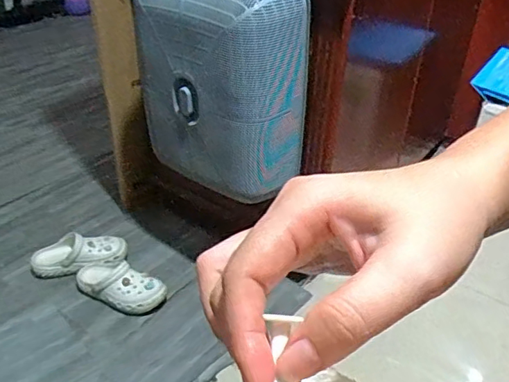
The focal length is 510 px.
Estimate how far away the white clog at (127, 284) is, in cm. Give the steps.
Endpoints: (84, 266), (160, 305)
Actual span ≈ 22.5 cm
Span in pixels = √((160 - 84)² + (305 - 266)²) = 85 px
Distance = focal length × actual span / span in pixels = 510 × 22.5 / 85 = 135.0 cm
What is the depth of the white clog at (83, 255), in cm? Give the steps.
Endpoints: (30, 267), (124, 239)
Actual span ≈ 27.7 cm
Span in pixels = √((124 - 30)² + (267 - 239)²) = 98 px
Distance = focal length × actual span / span in pixels = 510 × 27.7 / 98 = 144.2 cm
